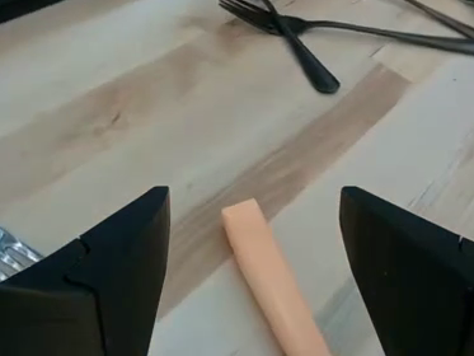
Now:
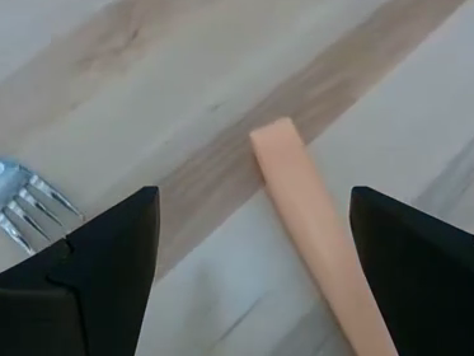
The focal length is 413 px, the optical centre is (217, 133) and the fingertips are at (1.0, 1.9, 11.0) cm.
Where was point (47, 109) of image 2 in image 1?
[29, 180]
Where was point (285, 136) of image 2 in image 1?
[251, 212]
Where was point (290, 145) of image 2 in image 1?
[255, 219]
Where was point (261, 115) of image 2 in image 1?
[228, 195]
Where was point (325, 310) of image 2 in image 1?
out of view
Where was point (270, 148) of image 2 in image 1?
[238, 221]
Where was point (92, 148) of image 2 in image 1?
[74, 218]
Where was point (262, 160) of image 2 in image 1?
[231, 232]
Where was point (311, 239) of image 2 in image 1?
[274, 303]
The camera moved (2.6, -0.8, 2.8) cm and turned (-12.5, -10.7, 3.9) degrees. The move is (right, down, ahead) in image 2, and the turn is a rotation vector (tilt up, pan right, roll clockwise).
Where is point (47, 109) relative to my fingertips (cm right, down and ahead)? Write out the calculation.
Same point in image 1: (29, 180)
Lens distortion: small
Without the rotation = (29, 180) rotated by (12.5, 10.7, -3.9) degrees = (117, 99)
Parallax in x = 117 - 47 = 70 px
Pixels from centre = 117 - 217 = -100 px
Depth = (focal length * move right - pixels from centre * move ahead) / parallax = (413 * 2.6 - (-100) * 2.8) / 70 = (1073.8 - (-280)) / 70 = 1353.8 / 70 = 19.3 cm
Right of the camera = (x - centre x) * depth / focal length = (47 - 217) * 19.3 / 413 = -7.9 cm
Down from the camera = (y - centre y) * depth / focal length = (109 - 133) * 19.3 / 413 = -1.1 cm
Offset = (right, down, depth) - fingertips = (-7.9, -1.1, 19.3) - (1.0, 1.9, 11.0) = (-8.9, -3.0, 8.3) cm
Between the fingers? no
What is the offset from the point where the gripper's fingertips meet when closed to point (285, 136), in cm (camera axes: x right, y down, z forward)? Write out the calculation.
Same point in image 1: (251, 212)
Lens distortion: small
Without the rotation = (251, 212) rotated by (12.5, 10.7, -3.9) degrees = (332, 117)
Parallax in x = 332 - 285 = 47 px
Pixels from centre = 332 - 217 = 115 px
Depth = (focal length * move right - pixels from centre * move ahead) / parallax = (413 * 2.6 - 115 * 2.8) / 47 = (1073.8 - 322) / 47 = 751.8 / 47 = 16.0 cm
Right of the camera = (x - centre x) * depth / focal length = (285 - 217) * 16.0 / 413 = 2.6 cm
Down from the camera = (y - centre y) * depth / focal length = (136 - 133) * 16.0 / 413 = 0.1 cm
Offset = (right, down, depth) - fingertips = (2.6, 0.1, 16.0) - (1.0, 1.9, 11.0) = (1.6, -1.8, 5.0) cm
Between the fingers? no
